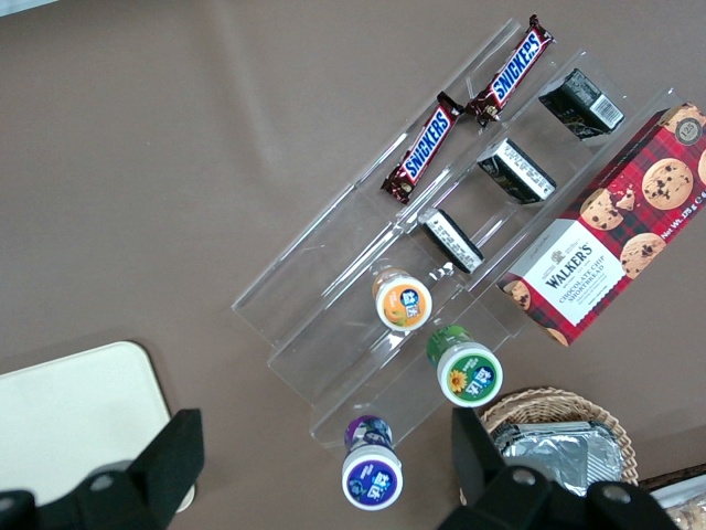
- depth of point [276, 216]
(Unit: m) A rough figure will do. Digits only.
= 0.58
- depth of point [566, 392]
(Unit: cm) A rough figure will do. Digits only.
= 57
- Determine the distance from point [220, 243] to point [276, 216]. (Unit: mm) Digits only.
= 82
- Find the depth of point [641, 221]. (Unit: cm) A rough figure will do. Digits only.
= 42
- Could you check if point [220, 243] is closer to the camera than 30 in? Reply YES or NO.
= YES.
